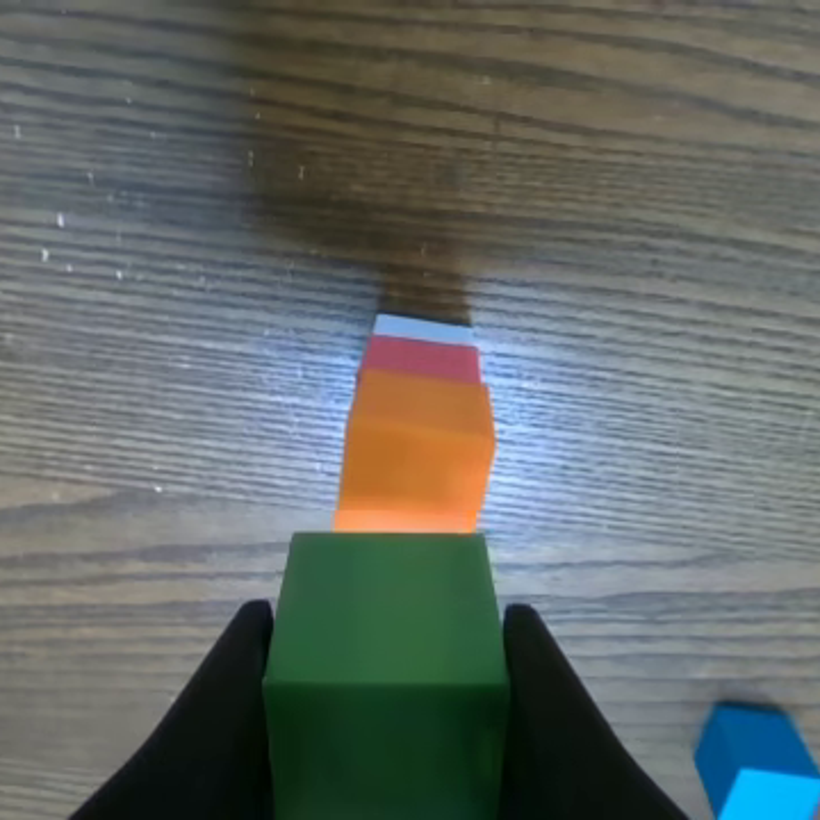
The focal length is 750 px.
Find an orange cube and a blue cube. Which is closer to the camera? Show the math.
Orange cube: pixel (420, 452), depth ≈ 13.5 cm
Blue cube: pixel (761, 766), depth ≈ 22.2 cm
Comparison: 13.5 < 22.2
Closer: orange cube
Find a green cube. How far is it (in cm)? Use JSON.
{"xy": [386, 657], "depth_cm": 8.2}
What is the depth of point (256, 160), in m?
0.186
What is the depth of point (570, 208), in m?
0.185
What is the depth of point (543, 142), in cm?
18.0
